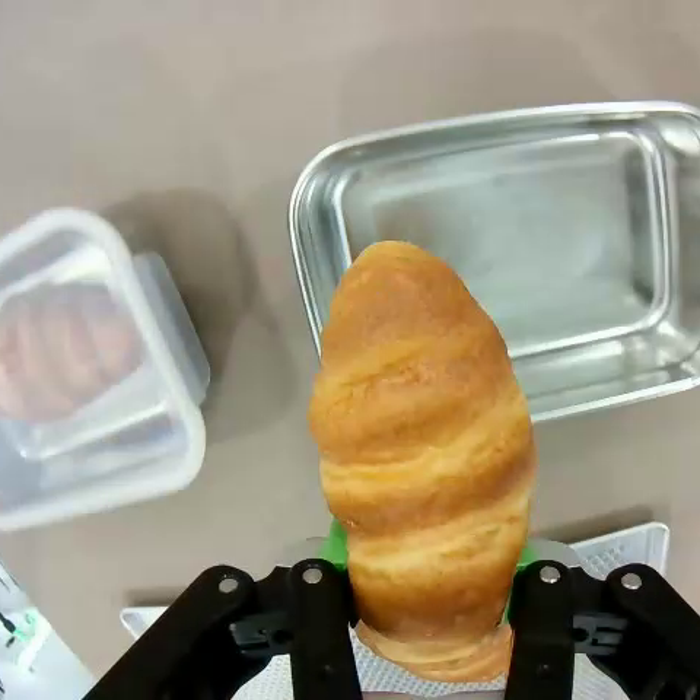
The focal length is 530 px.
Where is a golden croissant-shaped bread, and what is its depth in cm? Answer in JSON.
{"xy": [417, 409], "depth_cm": 9.7}
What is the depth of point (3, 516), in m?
0.221
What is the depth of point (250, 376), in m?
0.268
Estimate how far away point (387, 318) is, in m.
0.100
